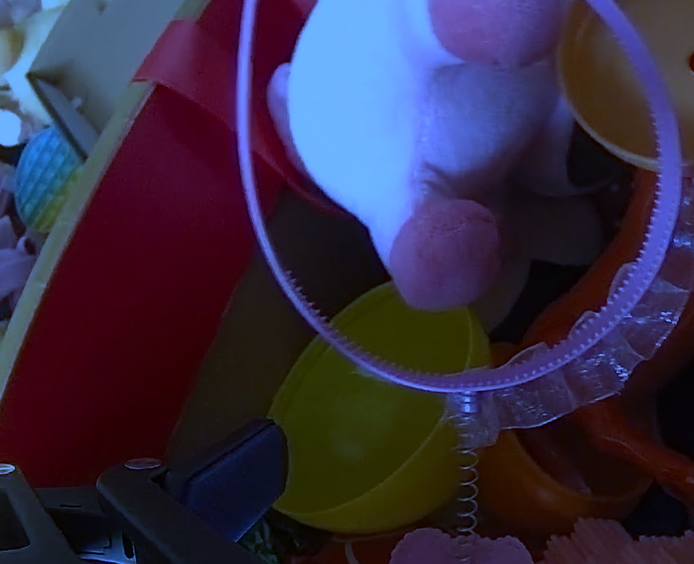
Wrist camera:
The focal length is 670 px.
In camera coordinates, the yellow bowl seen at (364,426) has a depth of 24.4 centimetres.
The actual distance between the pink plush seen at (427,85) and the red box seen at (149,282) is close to 10.6 centimetres.
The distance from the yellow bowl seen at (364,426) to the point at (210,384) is 5.8 centimetres.
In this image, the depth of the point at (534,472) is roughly 21.3 centimetres.
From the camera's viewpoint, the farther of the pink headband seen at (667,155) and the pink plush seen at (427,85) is the pink plush.
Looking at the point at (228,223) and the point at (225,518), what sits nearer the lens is the point at (225,518).
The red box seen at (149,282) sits 21.1 centimetres from the camera.
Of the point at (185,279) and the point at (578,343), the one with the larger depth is the point at (185,279).
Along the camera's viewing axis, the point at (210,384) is 23.8 centimetres out.
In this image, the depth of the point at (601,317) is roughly 15.9 centimetres.
